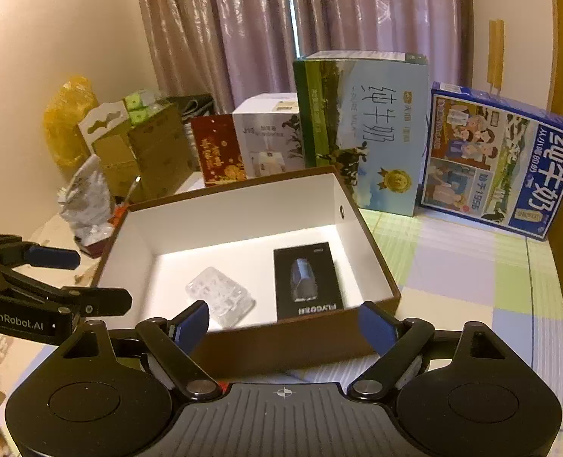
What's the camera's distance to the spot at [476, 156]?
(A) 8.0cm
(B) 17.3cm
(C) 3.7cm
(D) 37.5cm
(D) 37.5cm
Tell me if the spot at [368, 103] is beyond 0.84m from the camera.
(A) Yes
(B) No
(B) No
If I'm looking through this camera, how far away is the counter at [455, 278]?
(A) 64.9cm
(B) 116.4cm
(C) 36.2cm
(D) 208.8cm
(C) 36.2cm
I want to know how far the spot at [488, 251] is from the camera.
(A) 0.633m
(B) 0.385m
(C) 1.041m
(B) 0.385m
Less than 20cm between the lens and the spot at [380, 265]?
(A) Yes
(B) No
(B) No
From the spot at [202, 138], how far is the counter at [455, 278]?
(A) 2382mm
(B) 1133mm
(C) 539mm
(C) 539mm
